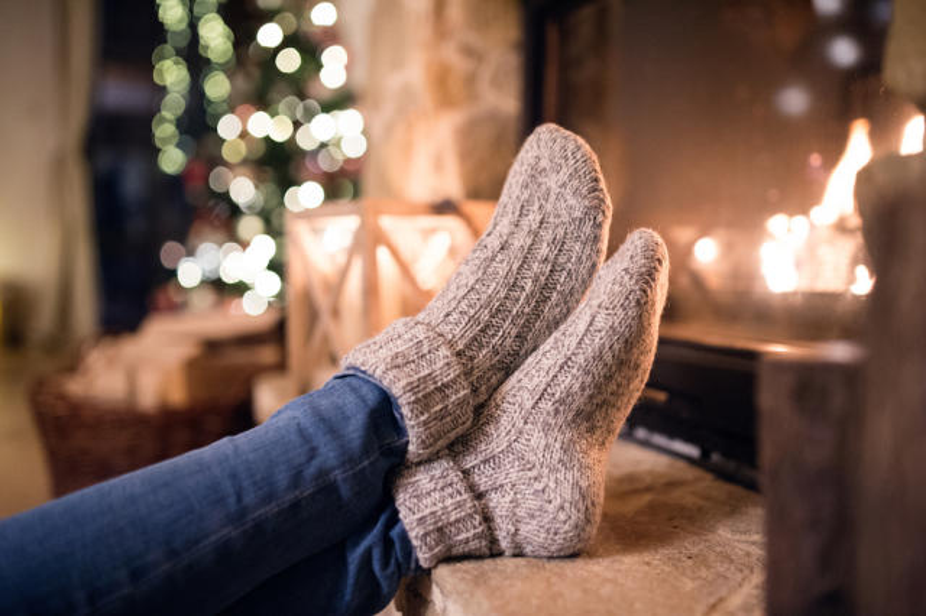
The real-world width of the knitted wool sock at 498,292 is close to 0.090 m.
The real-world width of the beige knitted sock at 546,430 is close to 0.095 m.
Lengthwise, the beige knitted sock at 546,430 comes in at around 0.277 m.
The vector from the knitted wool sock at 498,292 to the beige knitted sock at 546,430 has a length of 0.118 m.
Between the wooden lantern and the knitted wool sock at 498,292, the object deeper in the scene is the wooden lantern.
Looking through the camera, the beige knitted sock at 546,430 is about 0.530 m away.
